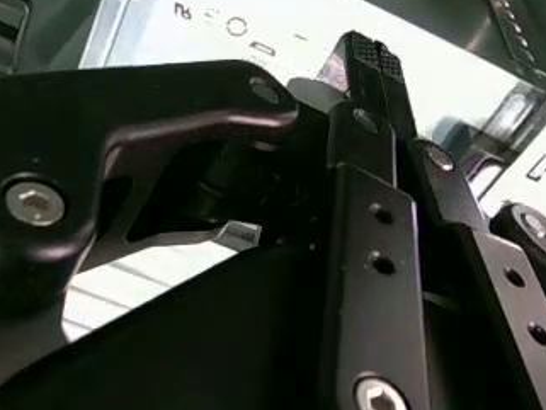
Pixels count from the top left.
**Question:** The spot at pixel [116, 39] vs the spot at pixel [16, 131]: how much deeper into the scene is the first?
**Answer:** That's about 5.1 inches.

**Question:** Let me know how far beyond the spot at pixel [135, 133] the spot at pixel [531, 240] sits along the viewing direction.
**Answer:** The spot at pixel [531, 240] sits 0.8 inches further back.

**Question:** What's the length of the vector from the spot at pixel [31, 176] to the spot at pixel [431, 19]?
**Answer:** 6.4 inches

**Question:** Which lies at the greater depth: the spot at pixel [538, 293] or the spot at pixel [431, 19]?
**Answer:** The spot at pixel [431, 19] sits farther back.

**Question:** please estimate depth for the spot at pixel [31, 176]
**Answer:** Approximately 3.0 inches.

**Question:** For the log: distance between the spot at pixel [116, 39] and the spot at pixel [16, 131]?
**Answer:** That's roughly 5.5 inches.

